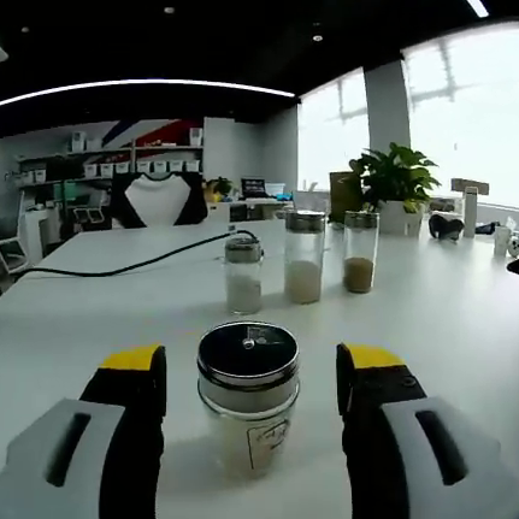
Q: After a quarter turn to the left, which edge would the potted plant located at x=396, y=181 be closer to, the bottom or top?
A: Top
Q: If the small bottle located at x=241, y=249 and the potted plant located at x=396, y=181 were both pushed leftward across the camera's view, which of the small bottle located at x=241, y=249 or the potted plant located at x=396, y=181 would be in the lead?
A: The small bottle
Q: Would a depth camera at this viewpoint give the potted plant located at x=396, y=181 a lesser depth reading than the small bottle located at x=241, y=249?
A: No
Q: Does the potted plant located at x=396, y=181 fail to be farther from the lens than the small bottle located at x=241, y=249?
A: No
